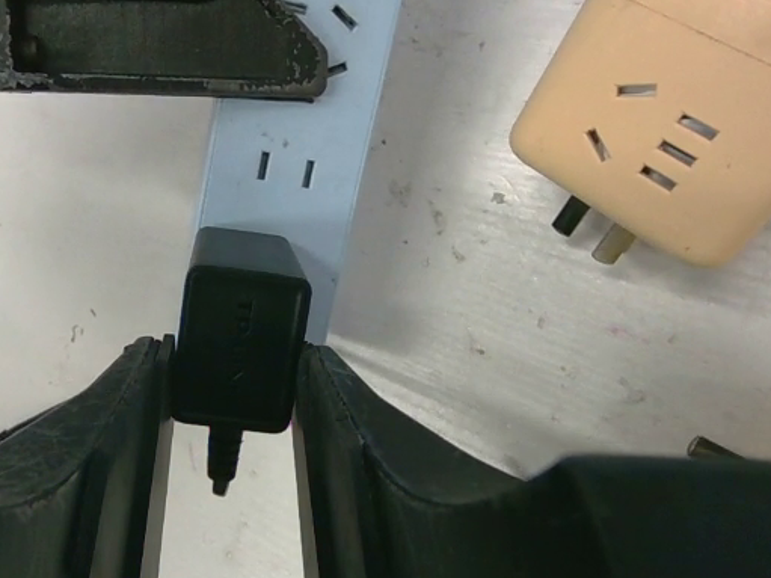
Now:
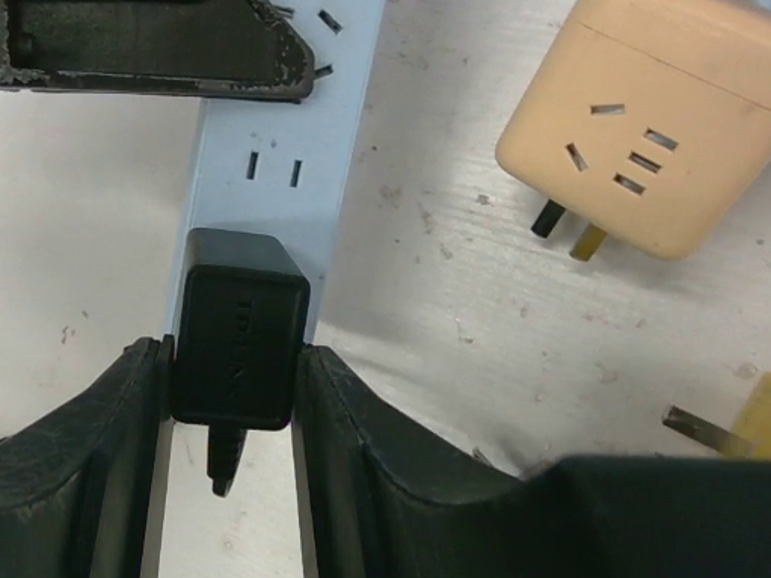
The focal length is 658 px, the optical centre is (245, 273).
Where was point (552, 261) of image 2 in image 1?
[574, 267]
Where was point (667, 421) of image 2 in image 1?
[694, 452]
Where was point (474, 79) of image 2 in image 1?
[491, 65]
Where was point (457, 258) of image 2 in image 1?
[470, 262]
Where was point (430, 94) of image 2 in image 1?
[444, 82]
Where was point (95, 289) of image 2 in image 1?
[103, 287]
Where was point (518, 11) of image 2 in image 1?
out of view
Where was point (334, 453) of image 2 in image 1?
on the gripper
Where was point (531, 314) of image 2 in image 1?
[550, 325]
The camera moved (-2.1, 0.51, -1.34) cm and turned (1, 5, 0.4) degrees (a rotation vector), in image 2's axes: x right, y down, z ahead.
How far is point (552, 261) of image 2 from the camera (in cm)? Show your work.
Same point in image 1: (574, 267)
Lens distortion: small
With the camera's turn undone = (574, 267) rotated by (-1, -5, -0.4) degrees = (505, 276)
Disparity in x = 505 - 552 = -47 px
Pixels from centre = 505 - 245 = 260 px
Depth = (focal length * move right - pixels from centre * move ahead) / disparity = (658 * (-2.1) - 260 * (-1.34)) / (-47) = (-1381.8 - (-348.4)) / (-47) = -1033.4 / (-47) = 22.0 cm
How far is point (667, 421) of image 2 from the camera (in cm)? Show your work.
Same point in image 1: (694, 452)
Lens distortion: small
With the camera's turn undone = (694, 452) rotated by (-1, -5, -0.4) degrees = (617, 452)
Disparity in x = 617 - 667 = -50 px
Pixels from centre = 617 - 245 = 372 px
Depth = (focal length * move right - pixels from centre * move ahead) / disparity = (658 * (-2.1) - 372 * (-1.34)) / (-50) = (-1381.8 - (-498.48)) / (-50) = -883.32 / (-50) = 17.7 cm
